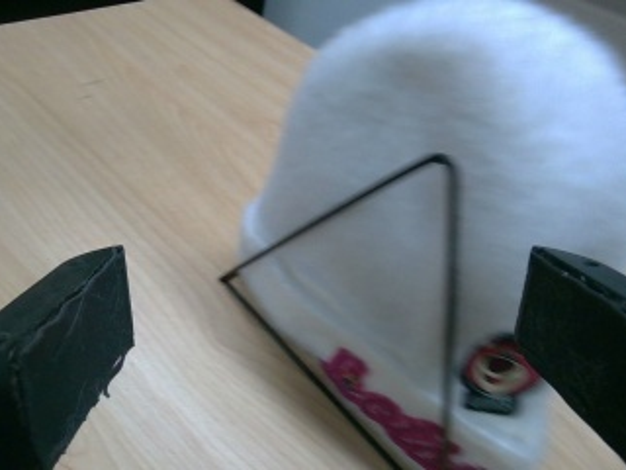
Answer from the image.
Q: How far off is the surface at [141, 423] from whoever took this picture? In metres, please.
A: 0.226 m.
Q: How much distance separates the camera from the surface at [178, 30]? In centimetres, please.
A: It's 52.5 cm away.
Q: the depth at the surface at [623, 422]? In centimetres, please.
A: Its depth is about 7.0 cm.
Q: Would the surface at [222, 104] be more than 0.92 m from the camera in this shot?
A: No.
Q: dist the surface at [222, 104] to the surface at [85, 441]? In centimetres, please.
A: approx 33.4 cm
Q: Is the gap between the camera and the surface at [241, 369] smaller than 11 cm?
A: No.
